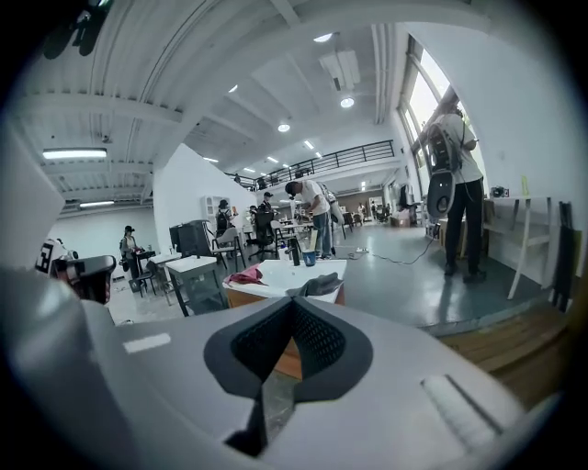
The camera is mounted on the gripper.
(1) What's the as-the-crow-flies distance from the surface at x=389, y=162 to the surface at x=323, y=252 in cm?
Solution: ~519 cm.
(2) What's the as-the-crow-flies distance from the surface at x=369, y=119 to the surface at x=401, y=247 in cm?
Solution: ~588 cm.
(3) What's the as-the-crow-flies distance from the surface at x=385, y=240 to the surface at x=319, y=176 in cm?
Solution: ~421 cm.
